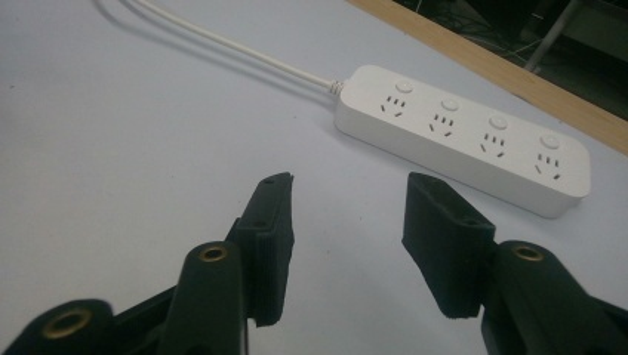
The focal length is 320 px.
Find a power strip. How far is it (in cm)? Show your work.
Location: (525, 163)
Opposite edges: (341, 96), (588, 188)
Size in pixels = sqrt((588 - 341)^2 + (188 - 96)^2) = 264 px
True size: about 19.5 cm
Depth = focal length * true size / size in pixels = 320 * 19.5 / 264 = 23.6 cm
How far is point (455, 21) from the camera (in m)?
1.78
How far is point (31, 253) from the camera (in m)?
0.20
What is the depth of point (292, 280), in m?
0.20
